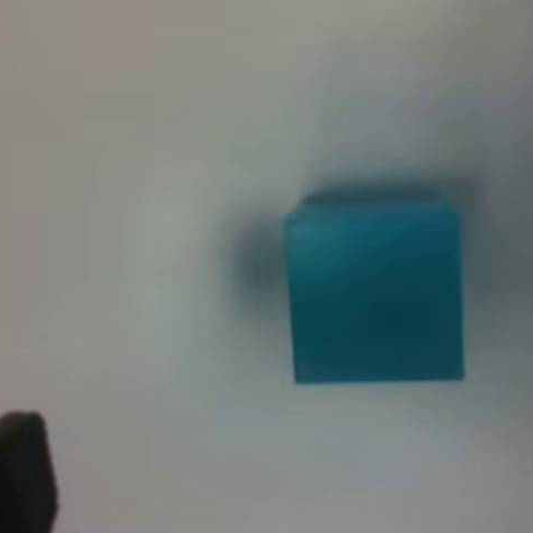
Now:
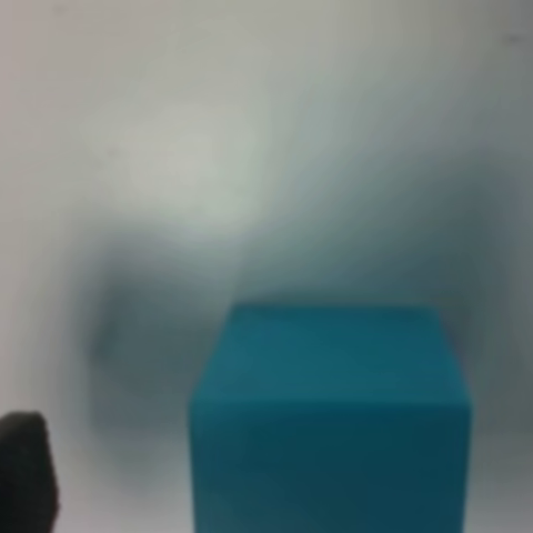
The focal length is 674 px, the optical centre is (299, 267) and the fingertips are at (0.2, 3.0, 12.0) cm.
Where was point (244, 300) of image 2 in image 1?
[313, 194]
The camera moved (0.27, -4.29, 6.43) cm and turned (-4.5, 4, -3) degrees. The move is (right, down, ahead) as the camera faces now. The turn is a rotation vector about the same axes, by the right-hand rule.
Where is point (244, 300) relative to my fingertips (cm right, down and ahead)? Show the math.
In image 1: (313, 194)
Lens distortion: small
Without the rotation = (313, 194) rotated by (4.5, -4, 3) degrees = (271, 139)
Parallax in y = 139 - 300 = -161 px
Pixels from centre = 139 - 267 = -128 px
Depth = (focal length * move down - pixels from centre * move ahead) / parallax = (674 * (-4.29) - (-128) * 6.43) / (-161) = (-2891.46 - (-823.04)) / (-161) = -2068.42 / (-161) = 12.8 cm
Right of the camera = (x - centre x) * depth / focal length = (244 - 299) * 12.8 / 674 = -1.0 cm
Down from the camera = (y - centre y) * depth / focal length = (300 - 267) * 12.8 / 674 = 0.6 cm
Offset = (right, down, depth) - fingertips = (-1.0, 0.6, 12.8) - (0.2, 3.0, 12.0) = (-1.2, -2.4, 0.8) cm
Would closing now pinch that exact spot? no
